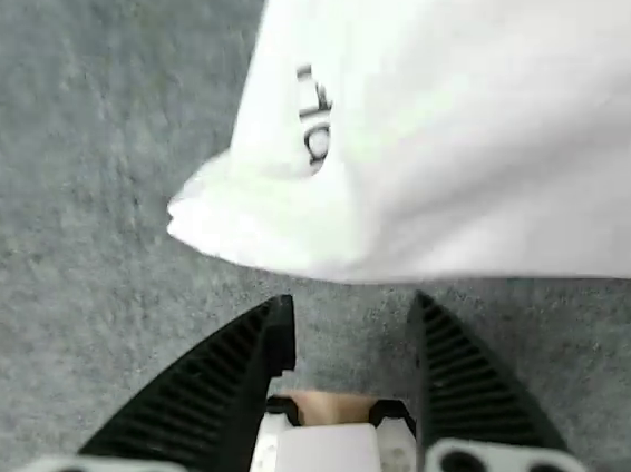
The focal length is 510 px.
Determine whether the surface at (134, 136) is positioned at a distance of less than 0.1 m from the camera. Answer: No.
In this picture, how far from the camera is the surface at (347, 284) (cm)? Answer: 20.9 cm.
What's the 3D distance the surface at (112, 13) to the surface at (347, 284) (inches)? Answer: 5.1 in.
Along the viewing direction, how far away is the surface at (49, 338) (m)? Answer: 0.220 m.
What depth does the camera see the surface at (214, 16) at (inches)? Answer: 6.7 in.
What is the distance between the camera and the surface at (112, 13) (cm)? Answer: 16.9 cm.
